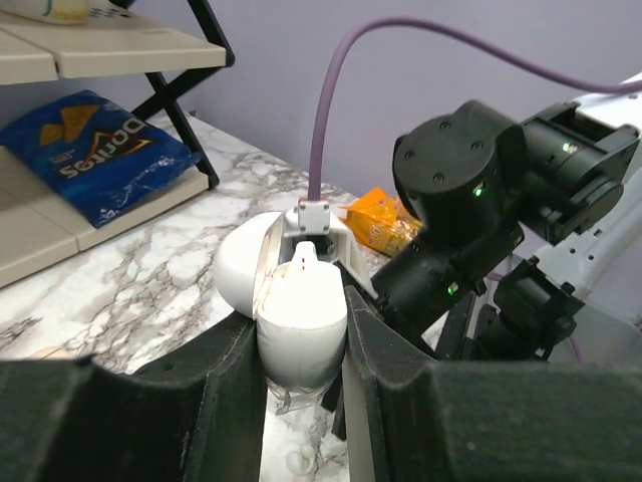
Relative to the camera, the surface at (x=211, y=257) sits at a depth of 543 mm.
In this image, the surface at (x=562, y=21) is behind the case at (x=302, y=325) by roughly 486 mm.
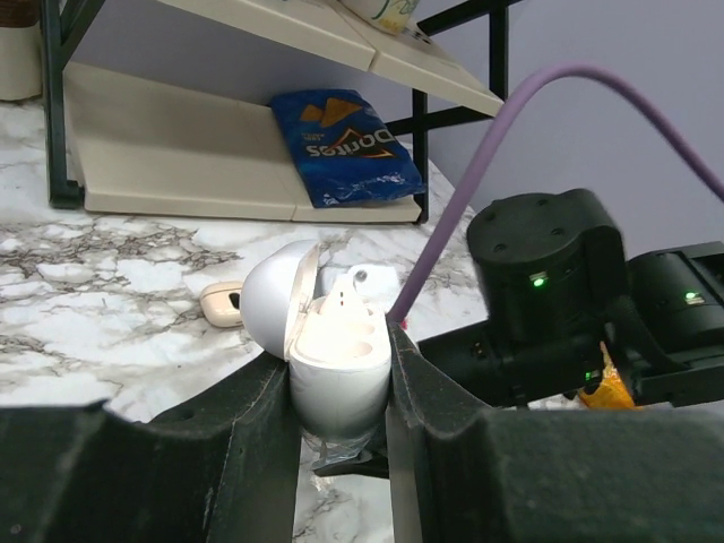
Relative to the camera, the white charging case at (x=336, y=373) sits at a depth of 93 mm.
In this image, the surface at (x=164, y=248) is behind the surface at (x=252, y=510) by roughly 371 mm.
